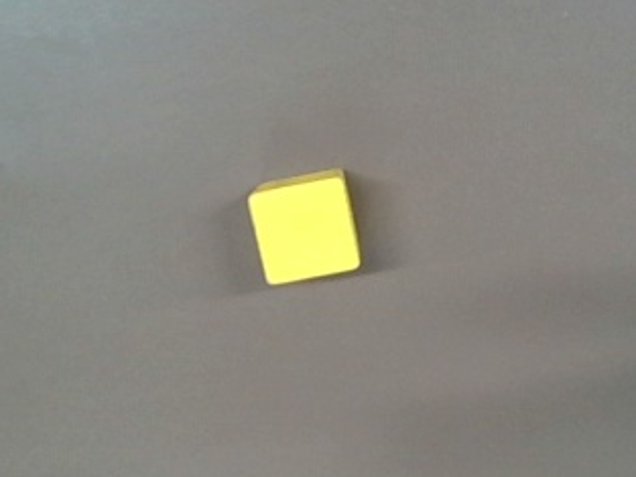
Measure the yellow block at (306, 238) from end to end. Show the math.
Real size ≈ 5.2 cm
Edges: (294, 177), (314, 276)
Size in pixels = √((314 − 294)² + (276 − 177)²) = 101 px
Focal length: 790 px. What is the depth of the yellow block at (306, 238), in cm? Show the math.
Distance = focal length × real size / size in pixels = 790 × 5.2 / 101 = 40.7 cm
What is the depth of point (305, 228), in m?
0.402
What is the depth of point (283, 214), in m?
0.400
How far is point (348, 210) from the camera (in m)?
0.400
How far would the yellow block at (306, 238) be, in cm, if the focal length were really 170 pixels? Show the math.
Distance = focal length × real size / size in pixels = 170 × 5.2 / 101 = 8.8 cm
